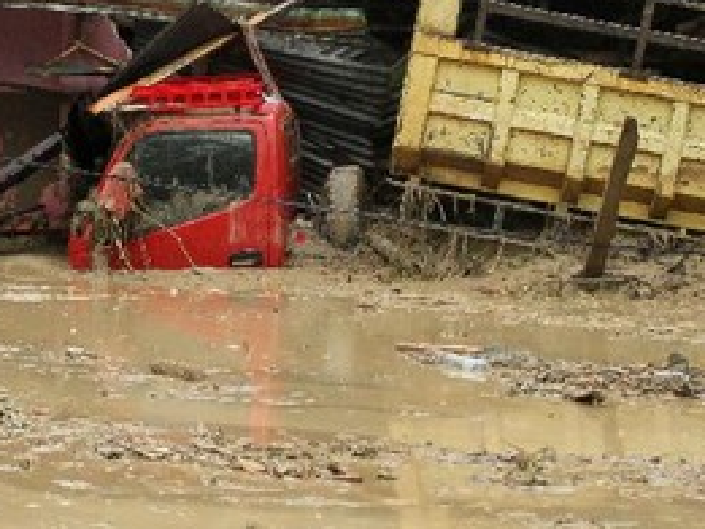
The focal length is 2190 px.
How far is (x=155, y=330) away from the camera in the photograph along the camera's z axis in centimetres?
1434

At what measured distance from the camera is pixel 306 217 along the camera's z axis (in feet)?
59.0

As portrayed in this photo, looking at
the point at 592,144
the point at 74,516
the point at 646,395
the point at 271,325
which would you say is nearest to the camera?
the point at 74,516

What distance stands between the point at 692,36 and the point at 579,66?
75.9 inches

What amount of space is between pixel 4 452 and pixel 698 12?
9.87 metres

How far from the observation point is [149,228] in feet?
56.1

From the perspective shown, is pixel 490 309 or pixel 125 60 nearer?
pixel 490 309

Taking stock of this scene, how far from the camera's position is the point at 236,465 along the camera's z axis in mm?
9702

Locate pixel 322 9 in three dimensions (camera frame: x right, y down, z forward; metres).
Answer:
(-0.26, -2.21, 18.93)

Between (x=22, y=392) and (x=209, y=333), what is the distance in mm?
2711

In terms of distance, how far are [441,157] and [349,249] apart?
1.05m

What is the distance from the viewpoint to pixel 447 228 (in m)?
17.5

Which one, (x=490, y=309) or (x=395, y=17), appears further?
(x=395, y=17)

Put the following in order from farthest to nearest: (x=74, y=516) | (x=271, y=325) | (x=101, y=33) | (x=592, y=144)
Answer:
1. (x=101, y=33)
2. (x=592, y=144)
3. (x=271, y=325)
4. (x=74, y=516)

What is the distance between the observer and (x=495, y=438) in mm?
10820

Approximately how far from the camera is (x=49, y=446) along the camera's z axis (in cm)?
1004

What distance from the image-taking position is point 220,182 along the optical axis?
1712 centimetres

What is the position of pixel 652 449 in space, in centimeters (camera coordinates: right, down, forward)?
(146, 90, 1065)

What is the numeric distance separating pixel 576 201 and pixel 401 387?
560cm

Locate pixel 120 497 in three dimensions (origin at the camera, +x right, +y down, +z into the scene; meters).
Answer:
(-0.95, 0.95, 8.92)

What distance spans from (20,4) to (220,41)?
1939 mm

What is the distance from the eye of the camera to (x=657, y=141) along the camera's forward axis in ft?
57.3

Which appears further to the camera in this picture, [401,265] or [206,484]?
[401,265]
